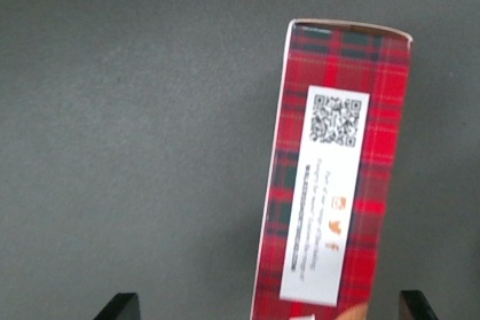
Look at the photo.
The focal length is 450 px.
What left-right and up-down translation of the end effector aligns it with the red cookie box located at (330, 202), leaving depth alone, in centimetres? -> 2.2 to the right, 3.8 up
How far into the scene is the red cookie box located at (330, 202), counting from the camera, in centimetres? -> 14.5
